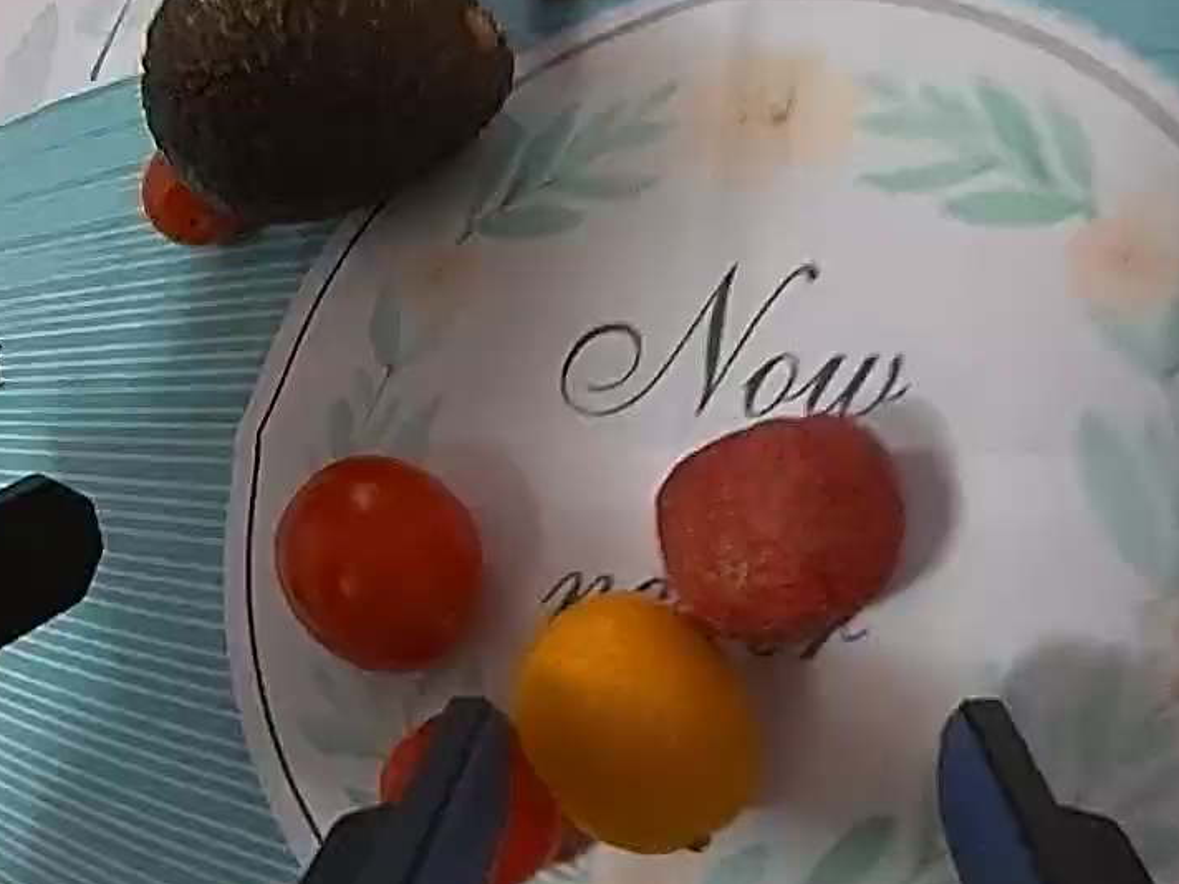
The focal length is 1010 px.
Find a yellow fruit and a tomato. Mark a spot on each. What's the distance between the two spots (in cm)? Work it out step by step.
Yellow fruit: pixel (633, 719), depth ≈ 12.5 cm
Tomato: pixel (375, 540), depth ≈ 14.6 cm
Difference across the image ≈ 4.6 cm
Depth difference = 14.6 - 12.5 = 2.1 cm
Total distance = √(difference across the image² + depth difference²) = √(4.6² + 2.1²) = 5.1 cm
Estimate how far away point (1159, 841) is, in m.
0.12
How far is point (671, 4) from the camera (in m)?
0.19
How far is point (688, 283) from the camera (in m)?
0.17
